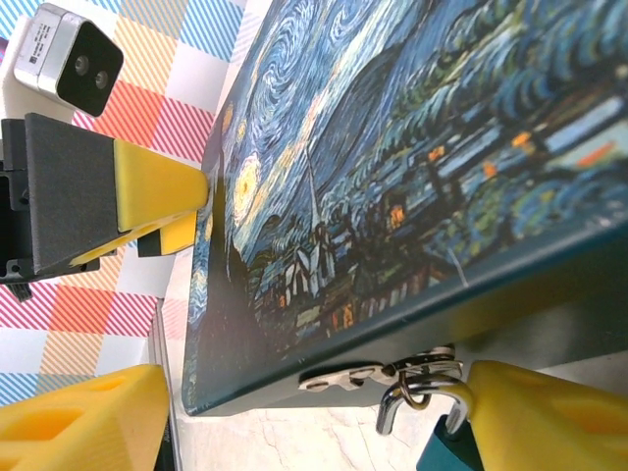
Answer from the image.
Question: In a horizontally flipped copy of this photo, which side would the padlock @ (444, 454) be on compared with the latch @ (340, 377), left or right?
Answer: Left.

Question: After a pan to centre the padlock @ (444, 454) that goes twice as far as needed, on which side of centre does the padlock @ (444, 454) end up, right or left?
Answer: Left.

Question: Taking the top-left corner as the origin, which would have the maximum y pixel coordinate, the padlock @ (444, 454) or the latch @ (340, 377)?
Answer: The padlock.

